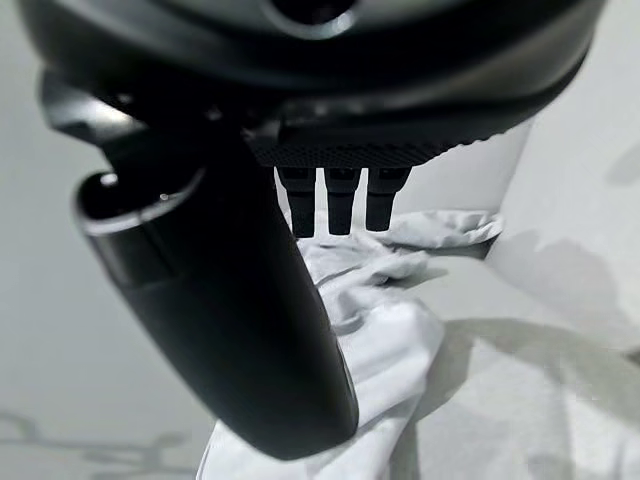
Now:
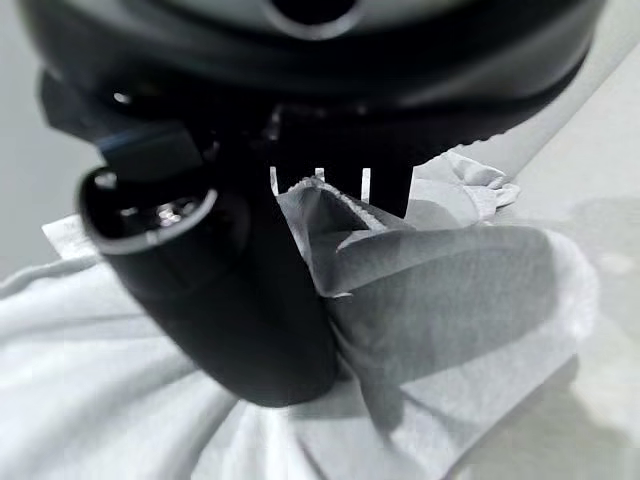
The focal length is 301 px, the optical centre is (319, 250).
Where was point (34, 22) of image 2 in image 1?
on the gripper
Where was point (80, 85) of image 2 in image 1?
on the gripper
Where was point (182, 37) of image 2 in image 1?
on the gripper
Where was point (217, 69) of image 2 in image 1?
on the gripper
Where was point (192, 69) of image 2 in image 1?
on the gripper
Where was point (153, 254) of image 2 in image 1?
on the gripper
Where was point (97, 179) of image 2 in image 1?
on the gripper
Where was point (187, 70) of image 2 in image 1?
on the gripper
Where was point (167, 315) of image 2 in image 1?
on the gripper
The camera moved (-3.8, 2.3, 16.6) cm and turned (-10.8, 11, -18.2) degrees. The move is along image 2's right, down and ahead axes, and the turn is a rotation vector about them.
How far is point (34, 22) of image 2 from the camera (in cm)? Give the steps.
Match in image 1: it moves with the camera, so can't triangulate
Depth by eye ≈ 4.7 cm
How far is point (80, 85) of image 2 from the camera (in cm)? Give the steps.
Match in image 1: it moves with the camera, so can't triangulate
Depth by eye ≈ 5.2 cm
